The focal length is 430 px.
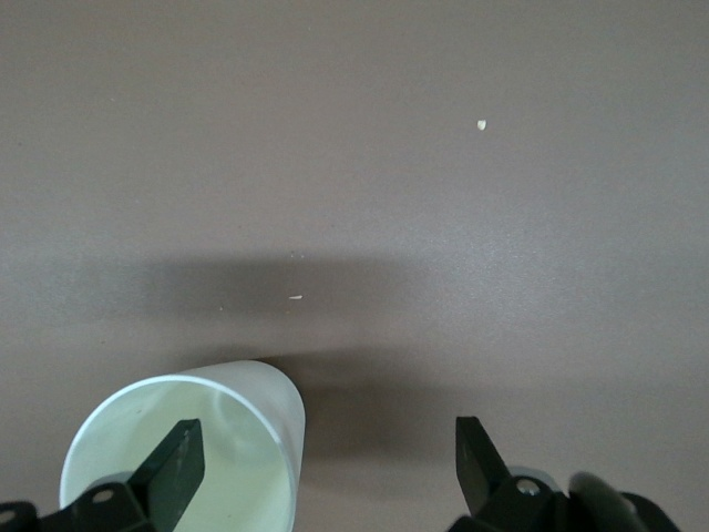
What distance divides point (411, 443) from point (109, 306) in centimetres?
17.0

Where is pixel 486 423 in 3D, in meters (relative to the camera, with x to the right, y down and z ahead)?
(0.064, 0.077, 0.209)

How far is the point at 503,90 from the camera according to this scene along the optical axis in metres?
0.213

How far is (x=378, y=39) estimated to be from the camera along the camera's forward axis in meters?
0.217

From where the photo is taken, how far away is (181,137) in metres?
0.222

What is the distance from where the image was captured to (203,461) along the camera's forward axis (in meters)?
0.151

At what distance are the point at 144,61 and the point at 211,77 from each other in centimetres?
3.7

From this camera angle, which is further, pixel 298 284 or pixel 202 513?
pixel 298 284

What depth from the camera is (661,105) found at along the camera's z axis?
0.209 meters

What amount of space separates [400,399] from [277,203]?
0.381ft

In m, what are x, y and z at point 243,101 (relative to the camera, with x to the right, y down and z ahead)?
(-0.059, -0.086, 0.220)

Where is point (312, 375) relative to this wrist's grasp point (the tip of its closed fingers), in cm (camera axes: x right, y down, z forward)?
(-1.1, -0.6, 5.1)

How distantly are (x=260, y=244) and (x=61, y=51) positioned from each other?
0.150m

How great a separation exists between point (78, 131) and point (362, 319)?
0.591ft

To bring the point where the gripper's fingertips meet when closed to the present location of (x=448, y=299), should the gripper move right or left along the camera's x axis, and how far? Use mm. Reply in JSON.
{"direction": "right", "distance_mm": 56}

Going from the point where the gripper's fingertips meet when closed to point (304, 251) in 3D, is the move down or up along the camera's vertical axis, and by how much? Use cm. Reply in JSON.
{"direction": "up", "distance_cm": 6.8}

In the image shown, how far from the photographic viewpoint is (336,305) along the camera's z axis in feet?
0.706

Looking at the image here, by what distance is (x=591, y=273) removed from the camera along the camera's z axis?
0.209m

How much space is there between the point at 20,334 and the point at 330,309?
0.541ft

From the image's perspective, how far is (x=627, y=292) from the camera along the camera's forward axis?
0.207 metres

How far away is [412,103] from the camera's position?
21.5cm

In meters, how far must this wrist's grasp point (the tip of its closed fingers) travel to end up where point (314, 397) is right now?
0.052

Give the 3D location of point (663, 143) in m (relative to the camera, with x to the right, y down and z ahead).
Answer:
(0.150, -0.061, 0.208)

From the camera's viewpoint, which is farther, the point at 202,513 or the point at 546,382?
the point at 546,382
